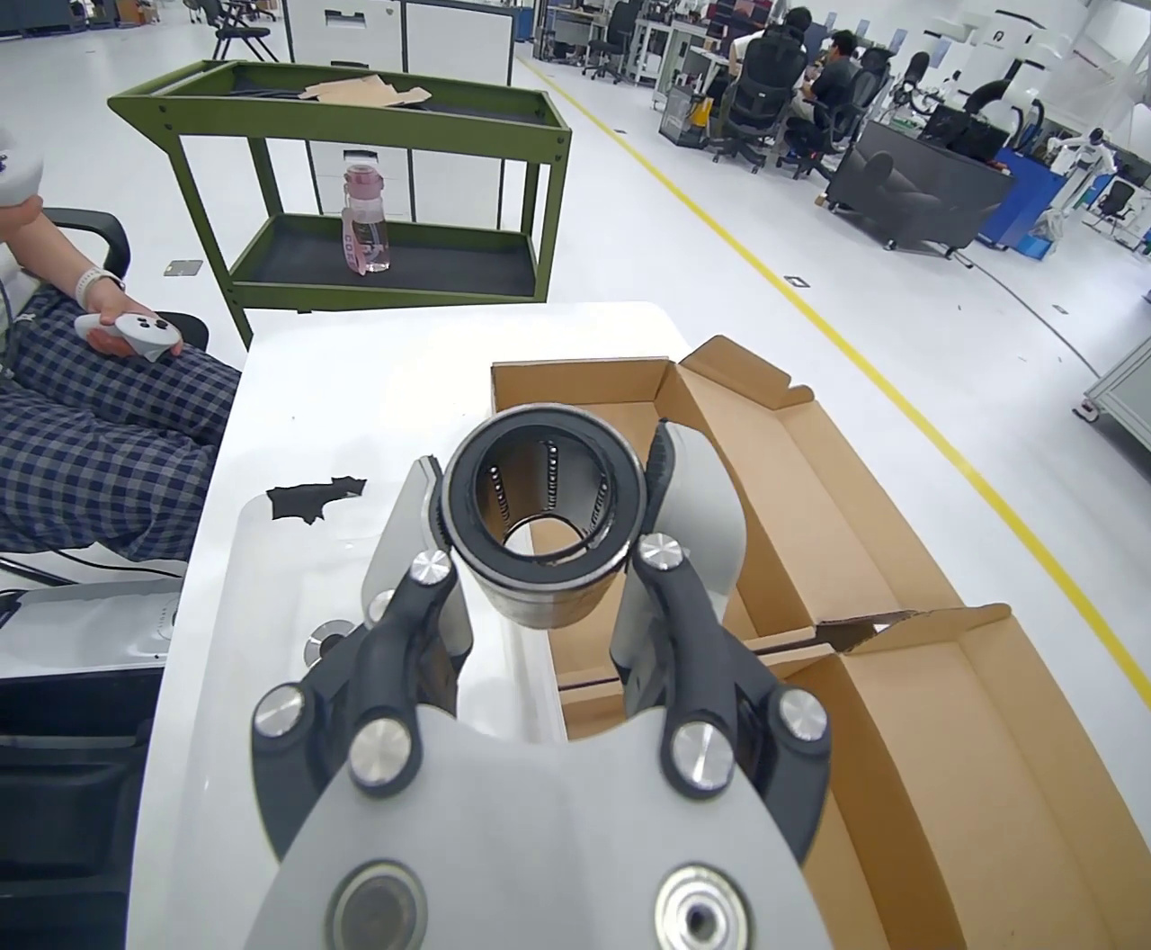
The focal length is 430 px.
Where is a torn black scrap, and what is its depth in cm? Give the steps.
Position in the image: (301, 503)
Edge pixels: (272, 509), (360, 494)
Span in pixels = sqrt((360 - 272)**2 + (509 - 494)**2) = 89 px
Actual span ~ 6.2 cm
Distance from the camera = focal length * actual span / span in pixels = 430 * 6.2 / 89 = 30.0 cm
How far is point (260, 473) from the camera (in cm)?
42.4
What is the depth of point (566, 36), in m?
4.67
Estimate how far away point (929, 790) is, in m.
0.25
